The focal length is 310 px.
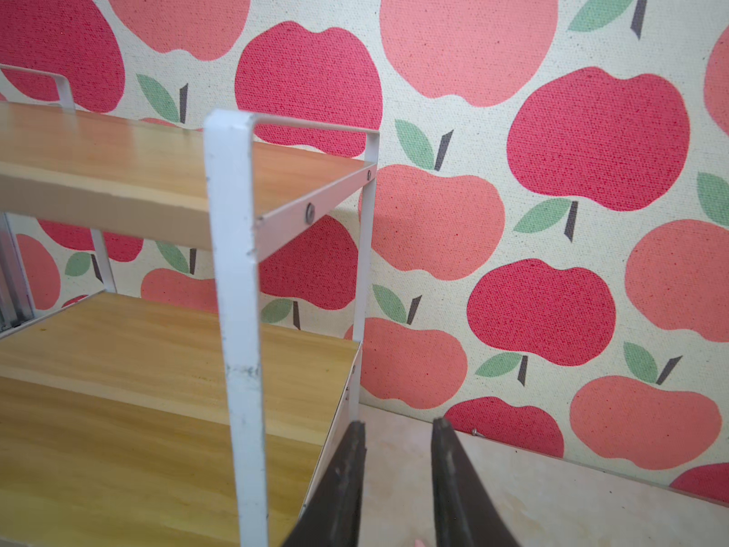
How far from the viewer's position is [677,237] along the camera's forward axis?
31.3 centimetres

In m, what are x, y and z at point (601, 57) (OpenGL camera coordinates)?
(0.247, 0.211, -0.284)

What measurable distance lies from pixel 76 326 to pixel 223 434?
0.649 ft

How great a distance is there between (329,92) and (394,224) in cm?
16.8

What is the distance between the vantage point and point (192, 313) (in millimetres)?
347

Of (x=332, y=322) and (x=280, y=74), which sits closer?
(x=280, y=74)

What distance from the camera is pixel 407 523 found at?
337mm

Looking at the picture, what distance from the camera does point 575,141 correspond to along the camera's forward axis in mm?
314

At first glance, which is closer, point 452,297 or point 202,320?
point 202,320

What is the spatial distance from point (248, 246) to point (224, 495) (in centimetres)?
17.7

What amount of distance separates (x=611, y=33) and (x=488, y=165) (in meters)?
0.165

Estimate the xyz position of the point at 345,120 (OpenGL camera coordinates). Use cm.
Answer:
(-2.2, 17.7, -37.2)

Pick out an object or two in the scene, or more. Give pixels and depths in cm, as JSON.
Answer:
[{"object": "shelf", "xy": [120, 341], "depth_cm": 30.3}]

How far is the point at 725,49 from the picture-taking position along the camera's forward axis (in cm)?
25.2

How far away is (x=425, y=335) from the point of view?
17.23 inches

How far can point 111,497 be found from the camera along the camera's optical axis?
191 millimetres

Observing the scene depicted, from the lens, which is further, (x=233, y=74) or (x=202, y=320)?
(x=233, y=74)

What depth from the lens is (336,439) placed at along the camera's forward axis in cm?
36.4
